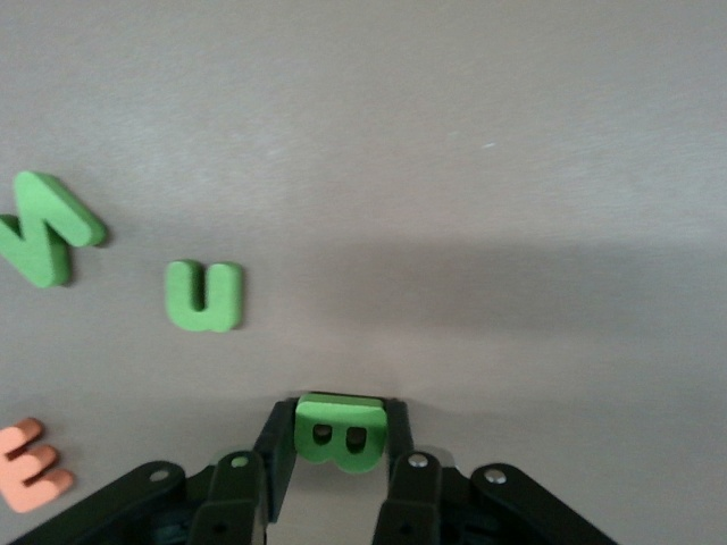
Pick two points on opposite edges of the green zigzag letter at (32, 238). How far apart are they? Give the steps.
True size ≈ 3.2 cm
Edge pixels: (10, 263), (73, 194)
Size in the image = √((73 - 10)² + (263 - 194)²) = 93 px
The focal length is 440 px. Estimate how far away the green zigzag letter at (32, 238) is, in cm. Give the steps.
Depth = focal length × true size / size in the image = 440 × 3.2 / 93 = 15.1 cm
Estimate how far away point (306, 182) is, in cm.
15.1
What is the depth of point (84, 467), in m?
0.17
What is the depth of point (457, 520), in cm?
10.7
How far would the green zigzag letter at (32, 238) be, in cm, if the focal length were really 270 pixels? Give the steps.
Depth = focal length × true size / size in the image = 270 × 3.2 / 93 = 9.3 cm
